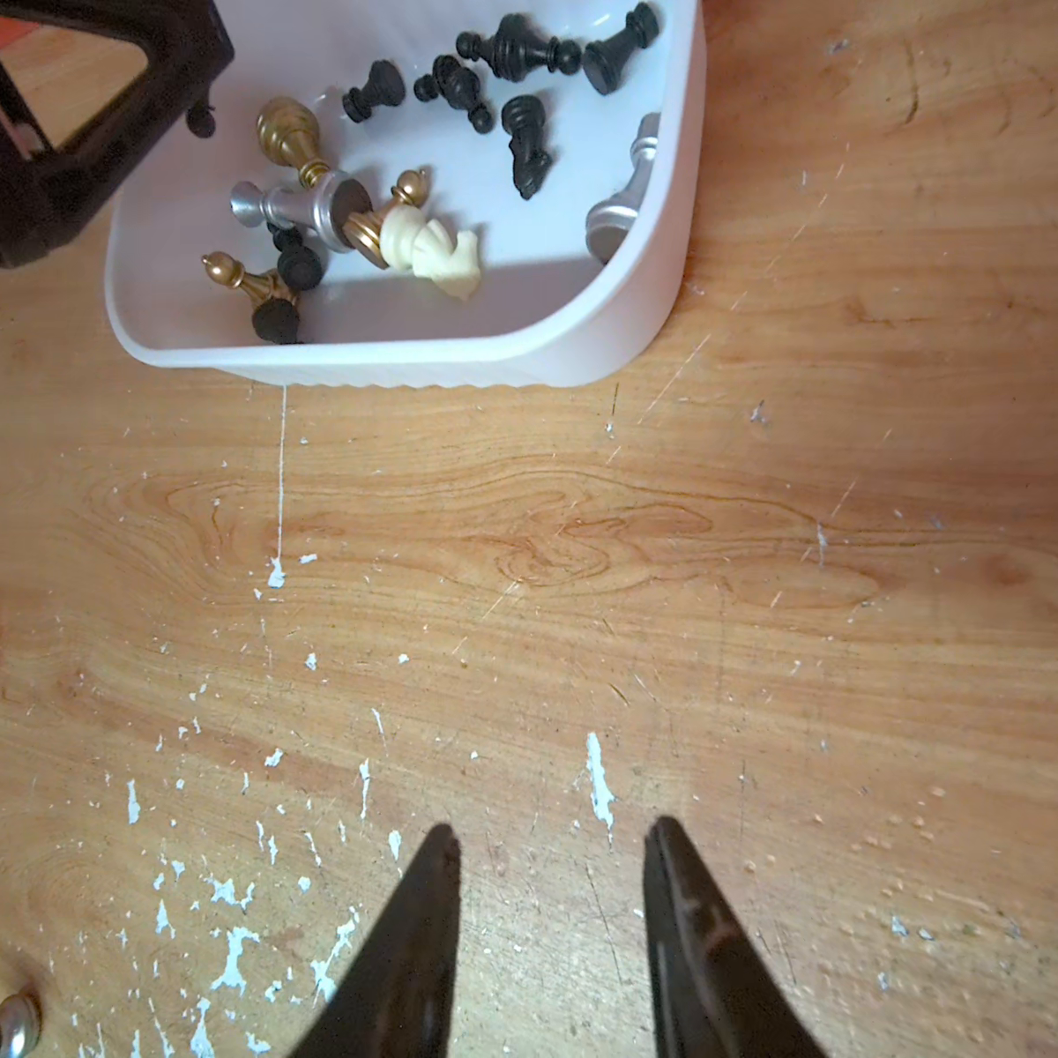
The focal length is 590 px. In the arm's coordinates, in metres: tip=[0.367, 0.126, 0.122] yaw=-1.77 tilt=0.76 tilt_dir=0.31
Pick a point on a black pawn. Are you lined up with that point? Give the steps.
Black pawn: at (383, 90)
Spot straight below the gripper: (700, 743)
Offset right in the image ≈ -0.131 m
Offset up in the image ≈ 0.260 m
Image right, in the arm's axes = (cos(yaw), sin(yaw)) = (cos(-1.77), sin(-1.77)) = (-0.198, -0.980)
Image up, in the arm's axes = (-sin(yaw), cos(yaw)) = (0.980, -0.198)
Move = offset right × image right + offset up × image up = -0.131 × (-0.198, -0.980) + 0.260 × (0.980, -0.198) = (0.281, 0.077) m
Target = tip + move = (0.367, 0.126) + (0.281, 0.077) = (0.648, 0.203) m
Length of the move = √(0.281² + 0.077²) = 0.291 m
Lined up (within 0.02 m)? 0.291 ≥ 0.02, so no
